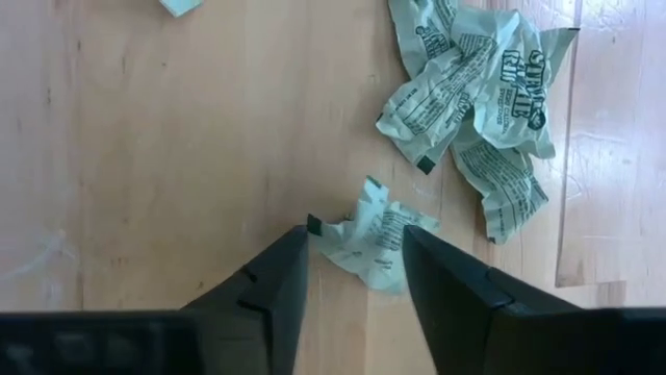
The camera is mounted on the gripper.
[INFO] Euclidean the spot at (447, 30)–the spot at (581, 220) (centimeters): 10.1
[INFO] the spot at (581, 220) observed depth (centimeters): 14.4
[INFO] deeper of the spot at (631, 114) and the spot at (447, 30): spot at (631, 114)
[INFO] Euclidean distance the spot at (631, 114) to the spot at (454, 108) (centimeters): 10.1
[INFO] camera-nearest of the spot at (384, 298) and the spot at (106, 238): spot at (106, 238)
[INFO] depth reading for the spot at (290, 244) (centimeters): 9.1
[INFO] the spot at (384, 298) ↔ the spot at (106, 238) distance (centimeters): 9.0
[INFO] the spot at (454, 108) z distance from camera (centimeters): 11.1
